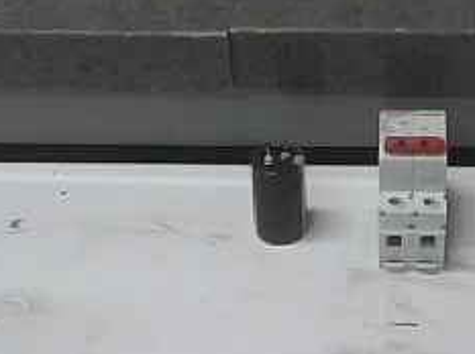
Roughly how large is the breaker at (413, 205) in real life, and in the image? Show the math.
Physical span ≈ 8.5 cm
Edge pixels: (413, 110), (413, 267)
Apparent span = 267 - 110 = 157 px
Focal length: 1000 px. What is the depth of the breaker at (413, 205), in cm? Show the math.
Depth = focal length · physical span / apparent span = 1000 · 8.5 / 157 = 54.1 cm
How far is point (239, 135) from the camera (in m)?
0.621
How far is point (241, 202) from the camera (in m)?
0.599
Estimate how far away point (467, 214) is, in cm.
57.8
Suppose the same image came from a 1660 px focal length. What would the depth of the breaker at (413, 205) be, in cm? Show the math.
Depth = focal length · physical span / apparent span = 1660 · 8.5 / 157 = 89.9 cm
